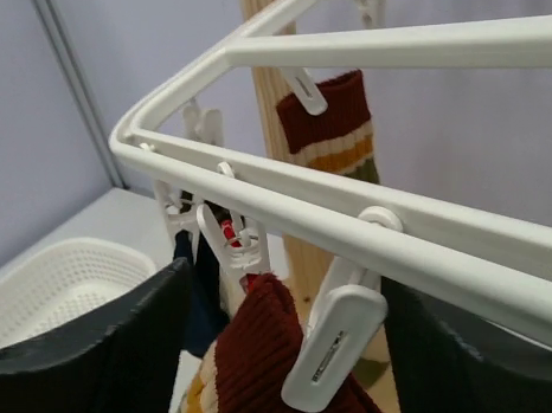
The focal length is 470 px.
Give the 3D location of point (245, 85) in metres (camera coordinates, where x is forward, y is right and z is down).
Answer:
(0.691, -0.044, -0.178)

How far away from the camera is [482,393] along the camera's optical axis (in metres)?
0.07

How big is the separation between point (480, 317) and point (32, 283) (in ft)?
2.46

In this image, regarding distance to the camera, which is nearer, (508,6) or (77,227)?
(508,6)

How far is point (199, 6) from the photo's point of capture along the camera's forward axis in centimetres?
65.5

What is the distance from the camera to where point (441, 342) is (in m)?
0.09

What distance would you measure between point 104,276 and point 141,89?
1.080ft

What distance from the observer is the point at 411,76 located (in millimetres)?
540

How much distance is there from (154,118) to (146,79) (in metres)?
0.61

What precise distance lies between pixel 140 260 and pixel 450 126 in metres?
0.46

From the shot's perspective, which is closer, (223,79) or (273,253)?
(223,79)

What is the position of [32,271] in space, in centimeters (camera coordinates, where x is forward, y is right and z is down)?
(71.2, -37.0, 9.9)

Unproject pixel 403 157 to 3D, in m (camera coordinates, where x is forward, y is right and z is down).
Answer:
(0.607, 0.168, -0.064)

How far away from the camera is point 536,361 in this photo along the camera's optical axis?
7.2 centimetres

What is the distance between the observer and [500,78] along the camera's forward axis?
1.588ft

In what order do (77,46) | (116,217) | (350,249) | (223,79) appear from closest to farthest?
1. (350,249)
2. (223,79)
3. (77,46)
4. (116,217)

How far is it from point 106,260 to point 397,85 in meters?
0.50

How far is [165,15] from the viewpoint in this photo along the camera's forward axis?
700 mm

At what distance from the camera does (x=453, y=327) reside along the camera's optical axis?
91 mm

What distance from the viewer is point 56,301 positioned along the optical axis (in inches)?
29.11

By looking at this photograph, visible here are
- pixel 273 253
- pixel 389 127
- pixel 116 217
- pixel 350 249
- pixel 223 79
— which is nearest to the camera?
pixel 350 249
